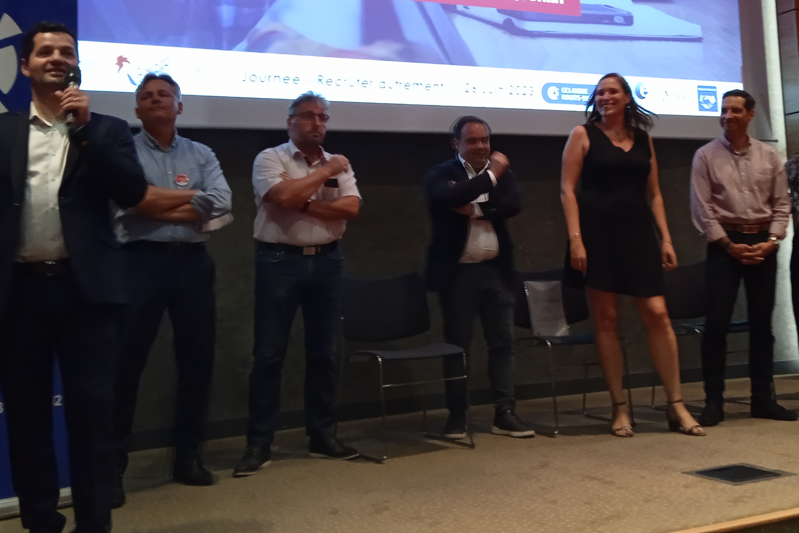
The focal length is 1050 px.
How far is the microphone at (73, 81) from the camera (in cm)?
329.6
